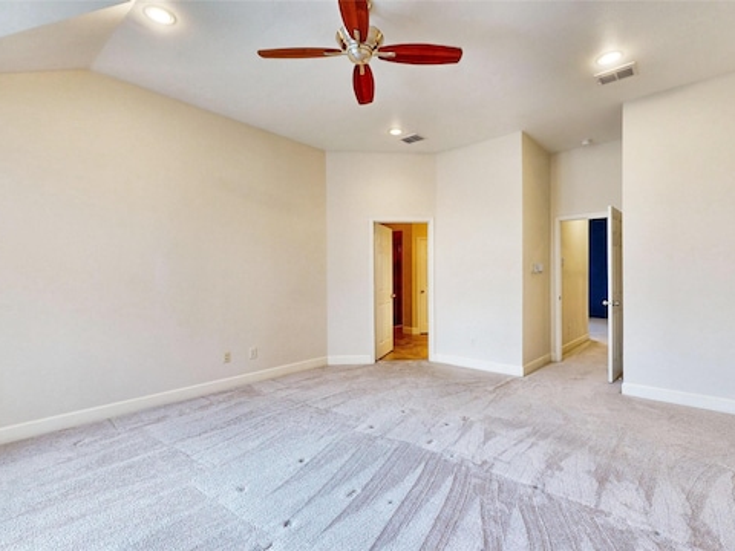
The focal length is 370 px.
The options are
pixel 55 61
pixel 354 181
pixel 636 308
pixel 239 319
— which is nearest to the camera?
pixel 55 61

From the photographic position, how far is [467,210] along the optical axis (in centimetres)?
489

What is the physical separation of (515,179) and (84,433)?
4.93 meters

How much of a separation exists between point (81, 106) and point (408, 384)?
13.1 feet

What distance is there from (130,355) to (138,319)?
1.09 ft

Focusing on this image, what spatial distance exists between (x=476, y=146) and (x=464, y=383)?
9.92 feet

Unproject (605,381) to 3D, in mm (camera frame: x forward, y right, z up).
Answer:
(4091, 2751, -1223)

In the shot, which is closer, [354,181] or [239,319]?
[239,319]

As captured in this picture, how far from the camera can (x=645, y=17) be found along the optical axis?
7.74 feet

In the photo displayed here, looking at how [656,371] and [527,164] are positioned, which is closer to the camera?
[656,371]

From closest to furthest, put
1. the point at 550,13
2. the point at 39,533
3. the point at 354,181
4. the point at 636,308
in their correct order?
the point at 39,533 < the point at 550,13 < the point at 636,308 < the point at 354,181

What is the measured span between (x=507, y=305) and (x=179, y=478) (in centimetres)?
376

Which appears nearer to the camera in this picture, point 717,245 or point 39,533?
point 39,533

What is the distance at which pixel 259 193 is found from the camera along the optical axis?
4.42 meters

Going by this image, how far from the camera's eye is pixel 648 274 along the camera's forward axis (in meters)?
3.47

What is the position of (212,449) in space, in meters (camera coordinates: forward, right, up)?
(2.69, -1.10, -1.25)

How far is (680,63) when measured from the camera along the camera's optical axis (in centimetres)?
287

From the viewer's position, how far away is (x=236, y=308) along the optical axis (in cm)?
418

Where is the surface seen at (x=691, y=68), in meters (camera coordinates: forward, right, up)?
(2.94, 2.71, 1.73)

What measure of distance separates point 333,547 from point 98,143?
3.57 meters

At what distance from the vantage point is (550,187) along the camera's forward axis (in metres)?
5.19

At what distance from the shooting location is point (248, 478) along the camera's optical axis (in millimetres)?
2297

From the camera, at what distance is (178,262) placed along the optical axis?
374 cm
